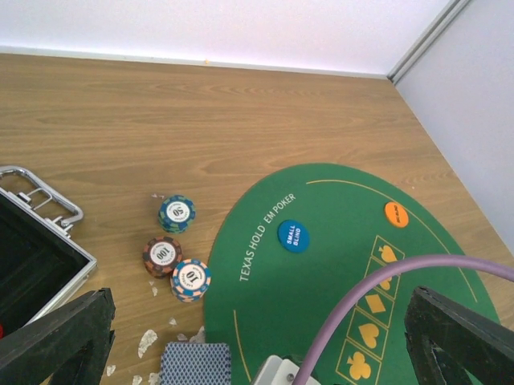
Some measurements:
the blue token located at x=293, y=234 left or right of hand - right
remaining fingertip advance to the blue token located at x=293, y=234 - 310 mm
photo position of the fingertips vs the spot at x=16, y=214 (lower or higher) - lower
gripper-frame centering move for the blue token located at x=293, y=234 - right by 53 mm, down by 171 mm
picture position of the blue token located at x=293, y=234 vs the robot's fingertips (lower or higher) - higher
